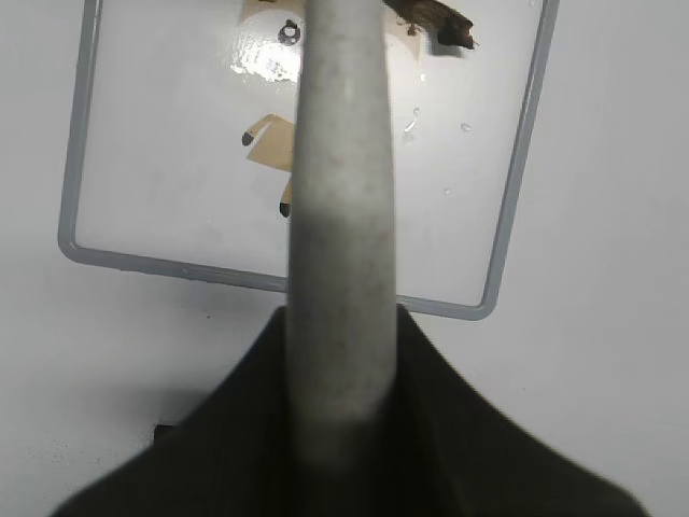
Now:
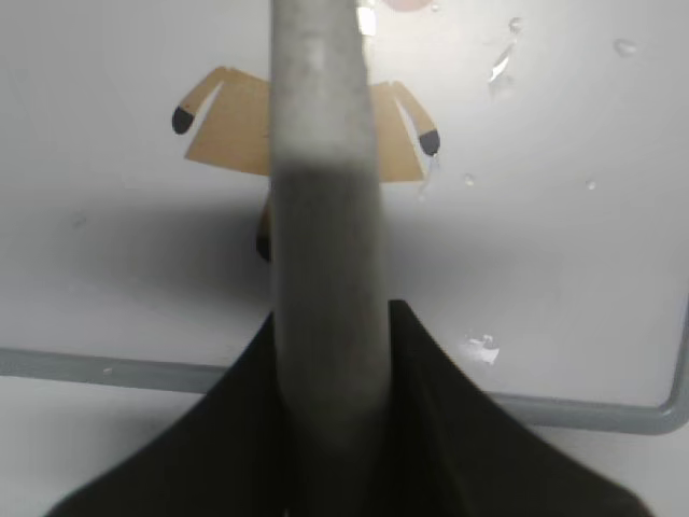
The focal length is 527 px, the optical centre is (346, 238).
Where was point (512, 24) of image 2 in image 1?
[415, 111]
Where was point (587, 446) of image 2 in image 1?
[441, 330]
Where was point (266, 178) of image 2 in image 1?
[289, 173]
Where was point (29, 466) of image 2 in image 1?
[122, 332]
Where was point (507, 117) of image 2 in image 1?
[410, 155]
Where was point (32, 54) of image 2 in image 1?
[171, 96]
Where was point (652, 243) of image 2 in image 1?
[475, 222]
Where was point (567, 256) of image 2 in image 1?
[435, 226]
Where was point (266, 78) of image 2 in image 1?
[294, 122]
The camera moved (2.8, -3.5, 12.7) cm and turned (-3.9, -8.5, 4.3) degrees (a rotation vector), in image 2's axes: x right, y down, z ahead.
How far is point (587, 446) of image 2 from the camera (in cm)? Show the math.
Same point in image 1: (441, 330)
Lens distortion: small
Without the rotation = (441, 330) rotated by (3.9, 8.5, -4.3) degrees = (529, 286)
Disparity in y = 286 - 446 = -160 px
Pixels from centre = 286 - 238 = 48 px
Depth = (focal length * move down - pixels from centre * move ahead) / disparity = (527 * (-3.5) - 48 * 12.7) / (-160) = (-1844.5 - 609.6) / (-160) = -2454.1 / (-160) = 15.3 cm
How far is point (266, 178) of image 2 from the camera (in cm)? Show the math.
Same point in image 1: (289, 173)
Lens distortion: small
Without the rotation = (289, 173) rotated by (3.9, 8.5, -4.3) degrees = (361, 138)
Disparity in x = 361 - 266 = 95 px
Pixels from centre = 361 - 346 = 15 px
Depth = (focal length * move right - pixels from centre * move ahead) / disparity = (527 * 2.8 - 15 * 12.7) / 95 = (1475.6 - 190.5) / 95 = 1285.1 / 95 = 13.5 cm
